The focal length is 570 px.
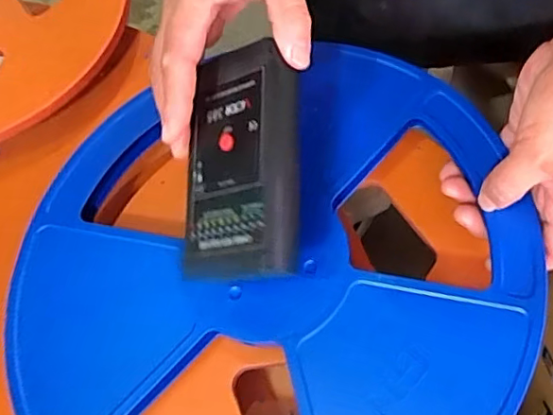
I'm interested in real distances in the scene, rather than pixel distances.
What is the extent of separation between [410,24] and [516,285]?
1.152ft

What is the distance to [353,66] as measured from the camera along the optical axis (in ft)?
1.289

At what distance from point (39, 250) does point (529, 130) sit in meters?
0.314

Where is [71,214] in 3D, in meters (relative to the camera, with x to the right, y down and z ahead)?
(-0.132, 0.004, 0.406)

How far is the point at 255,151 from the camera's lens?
0.315 metres

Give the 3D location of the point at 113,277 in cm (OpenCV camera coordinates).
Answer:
(-9.9, 4.4, 38.6)

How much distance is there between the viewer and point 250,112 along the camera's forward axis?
0.322m

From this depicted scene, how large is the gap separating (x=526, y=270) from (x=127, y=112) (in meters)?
0.291

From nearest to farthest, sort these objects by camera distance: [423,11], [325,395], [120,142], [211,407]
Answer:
[325,395], [211,407], [120,142], [423,11]

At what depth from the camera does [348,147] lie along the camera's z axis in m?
0.375

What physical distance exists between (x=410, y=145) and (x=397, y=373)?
0.166 metres

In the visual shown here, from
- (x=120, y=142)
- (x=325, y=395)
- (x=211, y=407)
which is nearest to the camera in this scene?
(x=325, y=395)

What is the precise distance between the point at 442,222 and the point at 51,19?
36.2cm

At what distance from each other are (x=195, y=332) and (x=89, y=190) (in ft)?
0.424

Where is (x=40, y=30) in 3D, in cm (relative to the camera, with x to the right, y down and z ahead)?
(-18.7, -14.5, 49.9)

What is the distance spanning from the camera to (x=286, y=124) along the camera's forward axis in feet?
1.049

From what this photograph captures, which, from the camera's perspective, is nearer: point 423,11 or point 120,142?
point 120,142

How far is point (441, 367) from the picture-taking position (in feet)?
1.003

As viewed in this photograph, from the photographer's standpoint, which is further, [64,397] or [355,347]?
[64,397]

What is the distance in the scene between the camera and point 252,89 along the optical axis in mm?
324

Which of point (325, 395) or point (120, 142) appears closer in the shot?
point (325, 395)

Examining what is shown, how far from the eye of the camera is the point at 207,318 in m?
0.356

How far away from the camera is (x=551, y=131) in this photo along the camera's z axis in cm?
28.0
